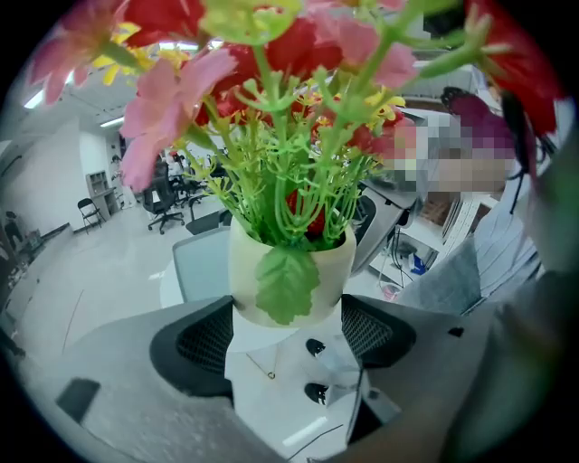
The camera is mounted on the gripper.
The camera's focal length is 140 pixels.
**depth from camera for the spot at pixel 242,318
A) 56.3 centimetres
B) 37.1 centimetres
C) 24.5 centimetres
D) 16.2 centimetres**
C

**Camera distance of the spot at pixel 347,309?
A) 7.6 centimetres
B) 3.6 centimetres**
A

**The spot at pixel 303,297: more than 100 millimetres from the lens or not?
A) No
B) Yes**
A

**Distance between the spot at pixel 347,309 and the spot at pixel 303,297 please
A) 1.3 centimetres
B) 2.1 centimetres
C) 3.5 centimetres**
C

